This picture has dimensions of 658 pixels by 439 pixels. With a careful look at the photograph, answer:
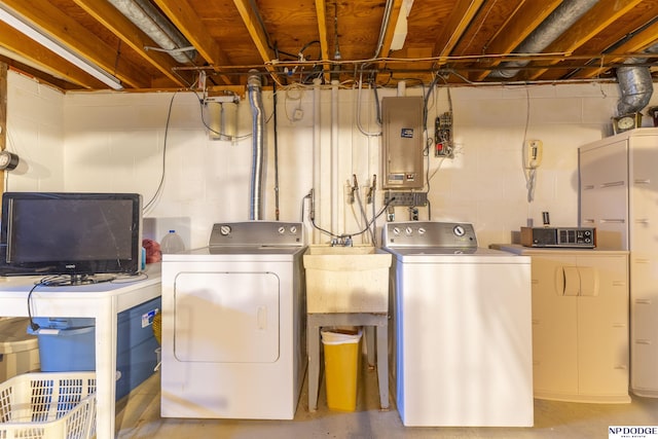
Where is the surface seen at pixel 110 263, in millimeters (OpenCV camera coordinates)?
(-1184, 240, 1620)

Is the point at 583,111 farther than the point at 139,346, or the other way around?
the point at 583,111

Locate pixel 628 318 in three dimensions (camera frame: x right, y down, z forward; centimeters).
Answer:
(191, 63, 191)

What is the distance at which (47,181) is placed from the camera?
8.11 ft

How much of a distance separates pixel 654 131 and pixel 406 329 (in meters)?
2.03

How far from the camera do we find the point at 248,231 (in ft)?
7.43

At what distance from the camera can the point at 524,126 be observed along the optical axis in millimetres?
2488

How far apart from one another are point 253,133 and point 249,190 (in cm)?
47

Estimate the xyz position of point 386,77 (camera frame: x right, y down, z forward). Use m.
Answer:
(0.47, -1.18, 2.48)

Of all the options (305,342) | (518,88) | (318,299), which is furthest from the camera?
(518,88)

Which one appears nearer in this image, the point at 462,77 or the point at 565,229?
the point at 565,229

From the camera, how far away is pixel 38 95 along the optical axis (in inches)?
95.1

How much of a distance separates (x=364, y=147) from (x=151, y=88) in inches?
75.2

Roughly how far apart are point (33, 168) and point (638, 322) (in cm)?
447

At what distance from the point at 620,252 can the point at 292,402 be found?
2.20 m

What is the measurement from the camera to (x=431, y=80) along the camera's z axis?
2.52 meters

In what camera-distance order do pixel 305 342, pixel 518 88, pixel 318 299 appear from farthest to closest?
pixel 518 88
pixel 305 342
pixel 318 299

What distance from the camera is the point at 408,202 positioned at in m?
2.45

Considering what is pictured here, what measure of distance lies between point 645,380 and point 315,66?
123 inches

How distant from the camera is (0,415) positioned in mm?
1487

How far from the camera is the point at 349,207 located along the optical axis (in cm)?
252

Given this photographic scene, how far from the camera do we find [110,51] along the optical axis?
220 cm

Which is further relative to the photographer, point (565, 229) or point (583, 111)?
point (583, 111)
